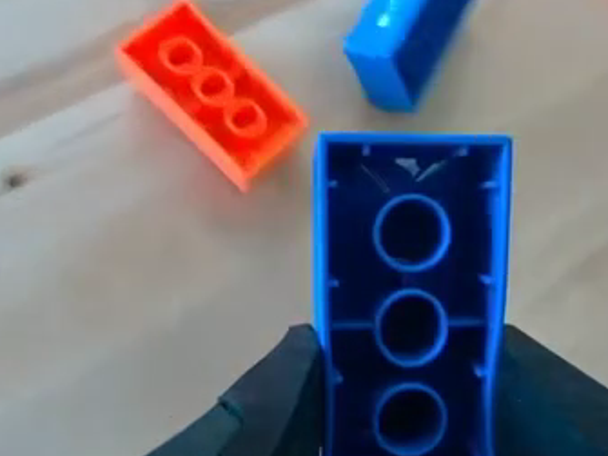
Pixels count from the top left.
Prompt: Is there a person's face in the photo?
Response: No, there isn't.

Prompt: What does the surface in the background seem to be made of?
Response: Light-coloured wood.

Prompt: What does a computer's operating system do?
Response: It manages the computer's hardware and lets other programs run on it.

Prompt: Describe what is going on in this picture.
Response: A dark gripper is holding a toy brick up close to the camera, with its hollow underside showing. Other toy bricks lie on a pale wooden surface in the background, slightly out of focus.

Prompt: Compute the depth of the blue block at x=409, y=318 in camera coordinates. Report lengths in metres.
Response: 0.103 m

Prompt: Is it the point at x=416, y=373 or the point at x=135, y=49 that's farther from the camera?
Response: The point at x=135, y=49

